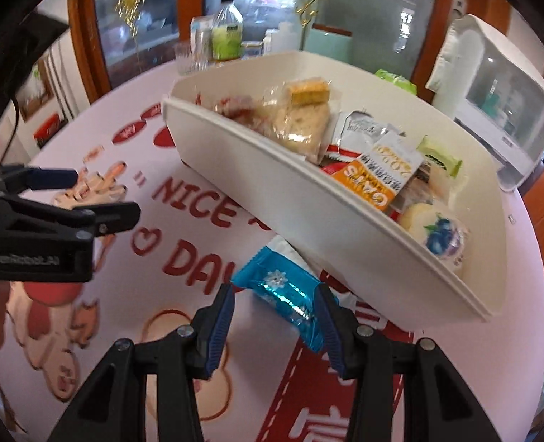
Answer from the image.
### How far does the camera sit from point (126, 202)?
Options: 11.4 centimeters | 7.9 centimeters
11.4 centimeters

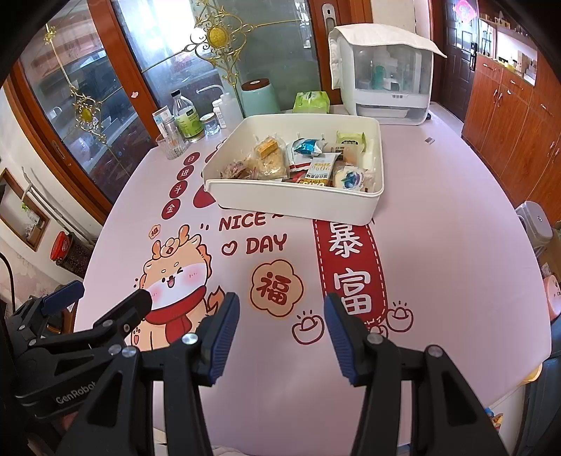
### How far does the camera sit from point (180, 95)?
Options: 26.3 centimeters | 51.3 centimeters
51.3 centimeters

